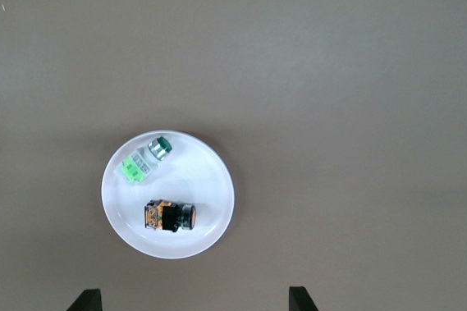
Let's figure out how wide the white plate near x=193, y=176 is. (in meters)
Roughly 0.184 meters.
